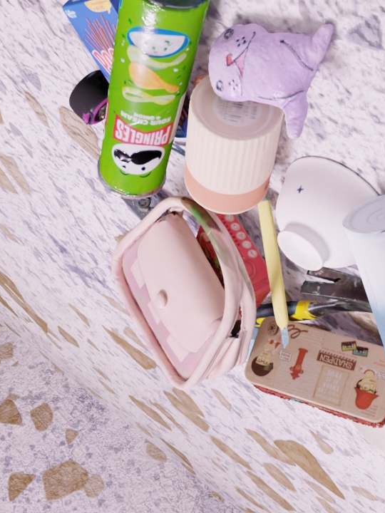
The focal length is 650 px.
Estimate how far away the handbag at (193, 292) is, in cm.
71.7
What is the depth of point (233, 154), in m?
0.55
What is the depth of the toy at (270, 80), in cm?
50.3
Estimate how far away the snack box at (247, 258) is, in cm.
77.2
